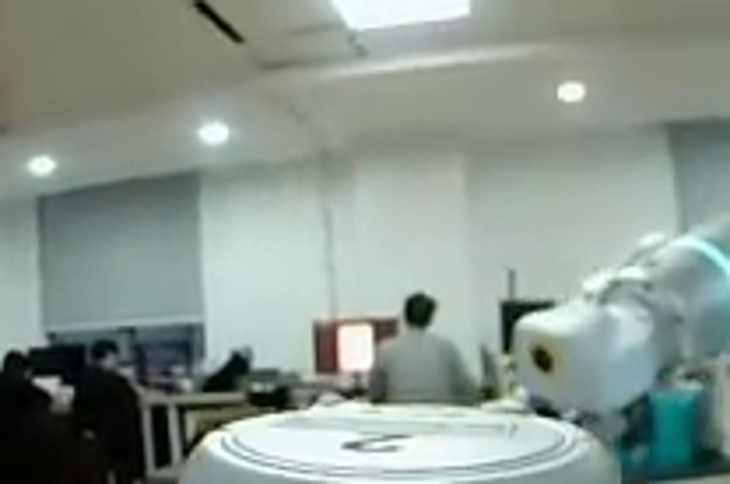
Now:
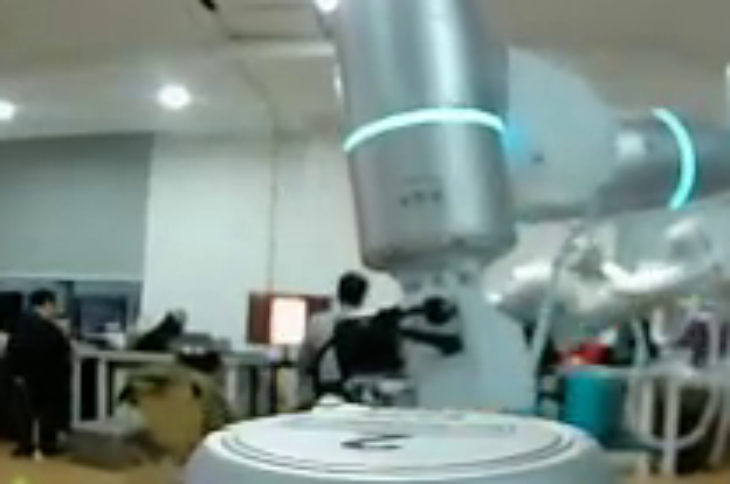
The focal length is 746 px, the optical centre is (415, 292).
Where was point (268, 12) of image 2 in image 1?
[297, 38]
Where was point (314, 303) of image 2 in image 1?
[381, 327]
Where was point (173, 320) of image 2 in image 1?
[240, 358]
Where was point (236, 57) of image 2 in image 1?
[271, 86]
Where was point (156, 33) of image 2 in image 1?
[185, 71]
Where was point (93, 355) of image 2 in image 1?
[161, 401]
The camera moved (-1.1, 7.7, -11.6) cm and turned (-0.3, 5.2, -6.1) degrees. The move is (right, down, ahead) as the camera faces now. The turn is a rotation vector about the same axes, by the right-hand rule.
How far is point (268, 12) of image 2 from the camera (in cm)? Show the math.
In image 1: (297, 38)
Lens distortion: too large to triangulate
Depth by eye ≈ 367.7 cm
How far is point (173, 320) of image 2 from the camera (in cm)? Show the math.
In image 1: (240, 358)
Lens distortion: too large to triangulate
Depth by eye ≈ 513.5 cm
